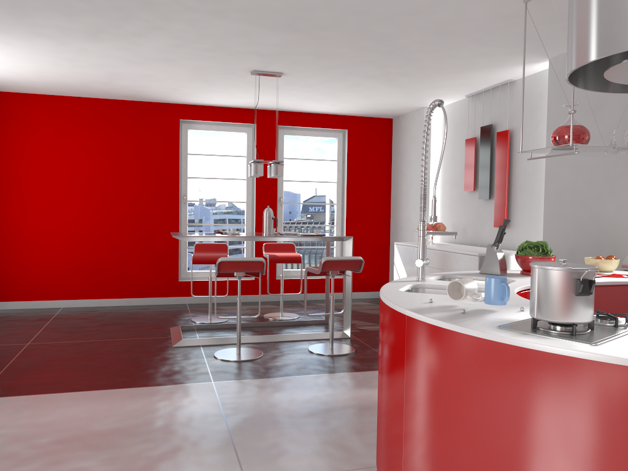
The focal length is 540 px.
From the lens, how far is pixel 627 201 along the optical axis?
3940mm

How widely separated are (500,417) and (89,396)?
9.42 feet

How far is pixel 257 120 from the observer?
7308mm

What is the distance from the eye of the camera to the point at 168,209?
23.1 ft

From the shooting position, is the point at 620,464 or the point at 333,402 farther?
the point at 333,402

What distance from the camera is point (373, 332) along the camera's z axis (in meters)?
5.64

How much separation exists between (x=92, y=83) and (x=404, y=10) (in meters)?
3.79

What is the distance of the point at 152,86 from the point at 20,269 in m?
2.76

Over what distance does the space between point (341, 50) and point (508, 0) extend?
59.7 inches

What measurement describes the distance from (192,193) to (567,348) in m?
6.29

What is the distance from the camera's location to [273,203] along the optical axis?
7424 millimetres

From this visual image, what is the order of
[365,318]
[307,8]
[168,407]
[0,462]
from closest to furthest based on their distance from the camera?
[0,462]
[168,407]
[307,8]
[365,318]

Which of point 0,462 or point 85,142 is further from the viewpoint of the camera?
point 85,142

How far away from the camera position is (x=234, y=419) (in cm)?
321

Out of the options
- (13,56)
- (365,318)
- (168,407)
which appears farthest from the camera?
(365,318)

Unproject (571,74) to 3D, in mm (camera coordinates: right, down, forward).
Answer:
(820, -512, 1728)

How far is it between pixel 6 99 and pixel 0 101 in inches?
2.7

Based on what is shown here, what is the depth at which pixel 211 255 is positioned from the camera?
5.97m

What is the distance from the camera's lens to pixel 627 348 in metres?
1.46

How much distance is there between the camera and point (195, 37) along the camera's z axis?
14.1ft

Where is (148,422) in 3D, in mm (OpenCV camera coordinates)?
(-957, 1081, 3150)

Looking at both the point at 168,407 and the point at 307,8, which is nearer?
the point at 168,407

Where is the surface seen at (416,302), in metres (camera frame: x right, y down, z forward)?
(0.41, 0.27, 2.17)
